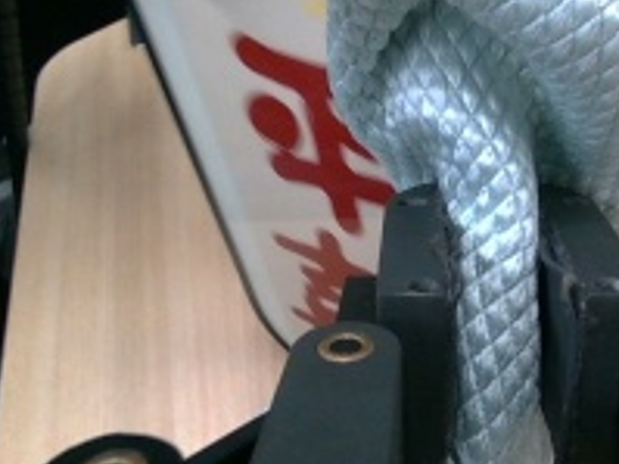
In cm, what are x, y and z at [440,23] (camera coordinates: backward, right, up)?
(-8.3, 1.6, 2.6)

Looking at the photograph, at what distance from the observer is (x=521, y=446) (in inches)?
3.20

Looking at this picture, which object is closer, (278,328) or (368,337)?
(368,337)

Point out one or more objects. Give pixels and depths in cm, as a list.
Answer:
- pale blue-green cloth (505, 98): 8.2 cm

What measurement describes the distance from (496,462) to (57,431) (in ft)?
0.797

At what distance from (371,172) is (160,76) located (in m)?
0.069

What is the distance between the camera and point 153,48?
0.180 meters

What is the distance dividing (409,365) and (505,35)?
3.9cm

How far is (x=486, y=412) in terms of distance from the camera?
79 millimetres

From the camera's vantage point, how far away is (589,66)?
71 millimetres

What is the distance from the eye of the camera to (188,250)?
1.018ft

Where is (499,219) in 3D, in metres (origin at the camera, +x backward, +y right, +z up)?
(-0.081, 0.024, 0.002)

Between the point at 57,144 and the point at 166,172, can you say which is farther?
the point at 57,144

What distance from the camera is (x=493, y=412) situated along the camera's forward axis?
0.079 m

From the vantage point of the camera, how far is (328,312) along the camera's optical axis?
0.211 metres

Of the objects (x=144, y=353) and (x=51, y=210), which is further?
(x=51, y=210)

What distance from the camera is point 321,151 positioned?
0.160 meters

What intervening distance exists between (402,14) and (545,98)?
0.021 m
